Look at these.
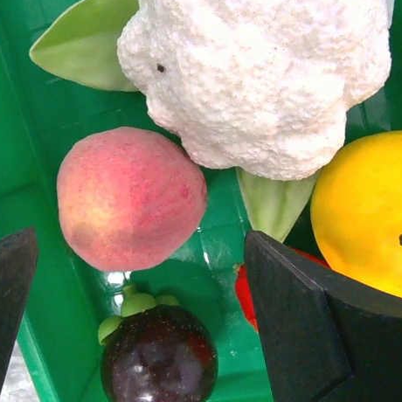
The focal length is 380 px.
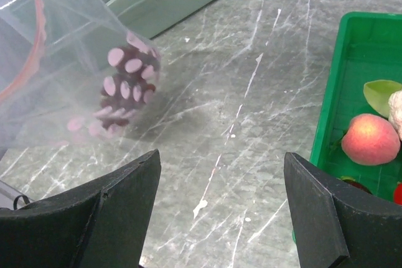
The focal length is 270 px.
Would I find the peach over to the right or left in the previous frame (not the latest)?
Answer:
Left
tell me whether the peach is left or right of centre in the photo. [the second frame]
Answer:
Right
